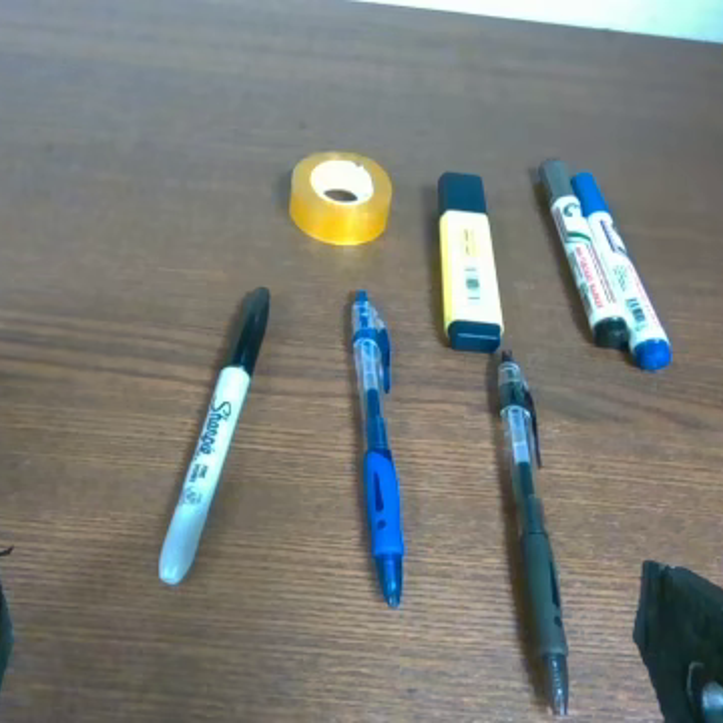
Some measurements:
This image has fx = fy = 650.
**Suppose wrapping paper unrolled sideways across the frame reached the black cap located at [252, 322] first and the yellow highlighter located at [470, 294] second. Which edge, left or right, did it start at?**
left

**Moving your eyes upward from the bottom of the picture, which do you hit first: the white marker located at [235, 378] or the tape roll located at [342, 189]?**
the white marker

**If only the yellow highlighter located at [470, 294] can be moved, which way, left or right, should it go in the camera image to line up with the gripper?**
left

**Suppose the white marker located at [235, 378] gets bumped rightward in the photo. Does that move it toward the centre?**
yes

